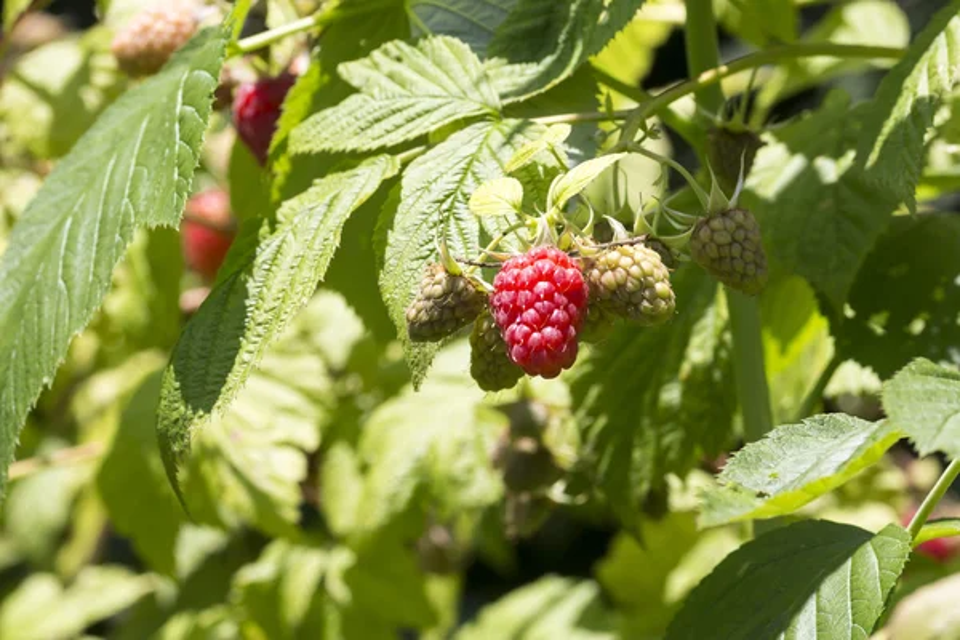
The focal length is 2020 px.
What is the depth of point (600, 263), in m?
0.332
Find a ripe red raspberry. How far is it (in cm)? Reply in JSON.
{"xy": [540, 309], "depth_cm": 32.0}
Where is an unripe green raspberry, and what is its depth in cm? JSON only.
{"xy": [632, 284], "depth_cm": 32.6}
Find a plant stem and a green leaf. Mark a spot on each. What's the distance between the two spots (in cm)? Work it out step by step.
Plant stem: at (751, 64), depth ≈ 38.9 cm
Green leaf: at (256, 303), depth ≈ 36.4 cm
Gap across the image ≈ 10.3 cm
Depth gap = 38.9 − 36.4 = 2.5 cm
Distance = √(gap across the image² + depth gap²) = √(10.3² + 2.5²) = 10.6 cm
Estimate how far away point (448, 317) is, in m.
0.332
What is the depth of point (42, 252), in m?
0.395
